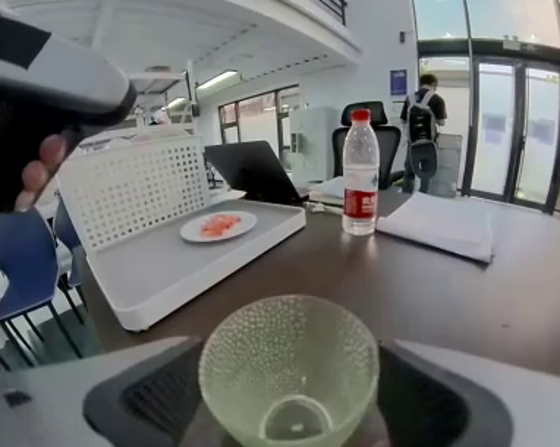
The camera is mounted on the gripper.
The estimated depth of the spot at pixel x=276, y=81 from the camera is four hundred forty centimetres.
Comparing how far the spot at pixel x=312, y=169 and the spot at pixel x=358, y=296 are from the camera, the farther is the spot at pixel x=312, y=169.
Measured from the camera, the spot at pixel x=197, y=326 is twenty-two centimetres away.
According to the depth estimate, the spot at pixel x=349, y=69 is three hundred thirty-eight centimetres from the camera.
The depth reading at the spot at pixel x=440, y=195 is three hundred thirteen centimetres.
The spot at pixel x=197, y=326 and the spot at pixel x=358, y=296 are nineteen centimetres apart.
